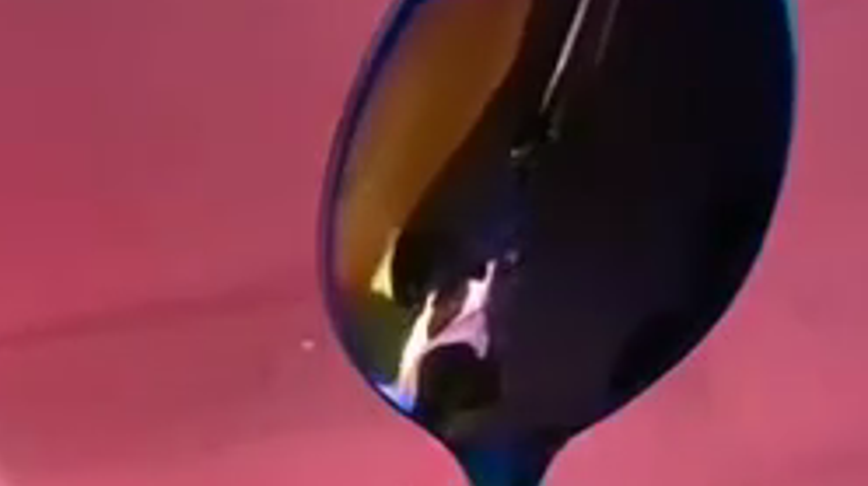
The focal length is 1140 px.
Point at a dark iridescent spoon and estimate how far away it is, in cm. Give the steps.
Pixel: (561, 148)
Opposite edges: (380, 39), (726, 305)
Apparent size = √((726 − 380)² + (305 − 39)²) = 436 px
Physical size ≈ 3.8 cm
Depth = focal length × physical size ÷ apparent size = 1140 × 3.8 ÷ 436 = 9.9 cm
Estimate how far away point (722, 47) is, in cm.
9.4
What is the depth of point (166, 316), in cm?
14.6
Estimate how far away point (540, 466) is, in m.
0.103
